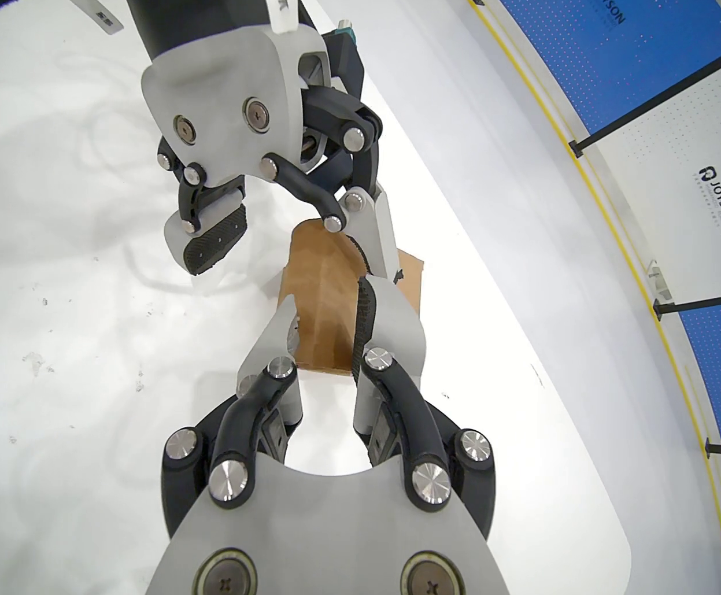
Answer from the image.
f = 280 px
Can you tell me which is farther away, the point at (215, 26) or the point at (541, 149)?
point at (541, 149)

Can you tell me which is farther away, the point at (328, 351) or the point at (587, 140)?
point at (587, 140)

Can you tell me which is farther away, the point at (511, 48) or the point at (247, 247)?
point at (511, 48)

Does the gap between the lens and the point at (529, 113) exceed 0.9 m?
Yes.

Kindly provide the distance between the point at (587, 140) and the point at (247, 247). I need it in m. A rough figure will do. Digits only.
2.6

